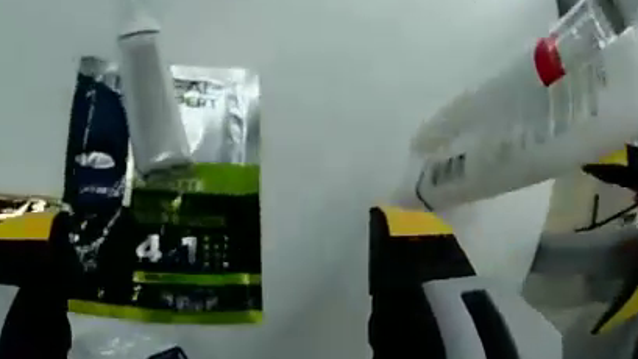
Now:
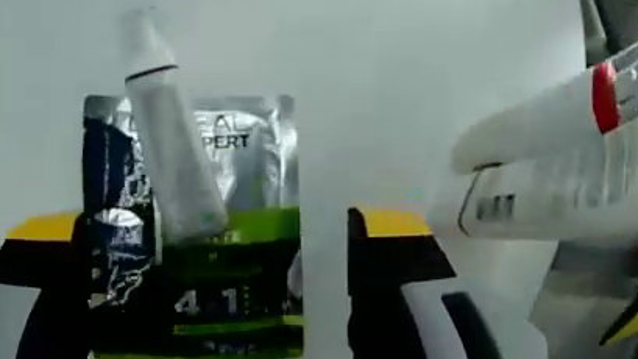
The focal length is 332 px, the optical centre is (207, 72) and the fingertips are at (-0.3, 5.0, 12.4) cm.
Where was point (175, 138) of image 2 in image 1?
[153, 88]
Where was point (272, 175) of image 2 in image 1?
[234, 134]
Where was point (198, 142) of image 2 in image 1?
[172, 94]
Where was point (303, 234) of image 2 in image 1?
[262, 193]
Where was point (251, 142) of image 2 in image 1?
[219, 106]
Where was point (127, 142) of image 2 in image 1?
[111, 97]
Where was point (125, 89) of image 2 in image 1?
[115, 48]
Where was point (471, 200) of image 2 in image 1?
[427, 167]
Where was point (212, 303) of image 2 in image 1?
[173, 250]
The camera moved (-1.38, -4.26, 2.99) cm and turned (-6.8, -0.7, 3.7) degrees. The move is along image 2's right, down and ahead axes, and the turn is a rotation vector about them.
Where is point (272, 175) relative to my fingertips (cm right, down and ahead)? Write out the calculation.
Match in image 1: (234, 134)
Lens distortion: small
Without the rotation = (234, 134) rotated by (6.8, 0.7, -3.7) degrees = (240, 92)
Disparity in y = 92 - 175 = -83 px
Pixels from centre = 92 - 72 = 20 px
Depth = (focal length * move down - pixels from centre * move ahead) / disparity = (332 * (-4.26) - 20 * 2.99) / (-83) = (-1414.32 - 59.8) / (-83) = -1474.12 / (-83) = 17.8 cm
Right of the camera ≈ 3.6 cm
Down from the camera ≈ 5.7 cm
Offset = (right, down, depth) - fingertips = (3.6, 5.7, 17.8) - (-0.3, 5.0, 12.4) = (3.9, 0.7, 5.4) cm
Would closing now pinch that exact spot? no
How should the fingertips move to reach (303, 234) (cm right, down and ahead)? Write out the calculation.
Match in image 1: (262, 193)
Lens distortion: too large to triangulate
Depth by eye ≈ 16.2 cm
Right of the camera ≈ 5.3 cm
Down from the camera ≈ 8.9 cm
Offset = (right, down, depth) - fingertips = (5.3, 8.9, 16.2) - (-0.3, 5.0, 12.4) = (5.6, 3.9, 3.8) cm
Would closing now pinch that exact spot? no
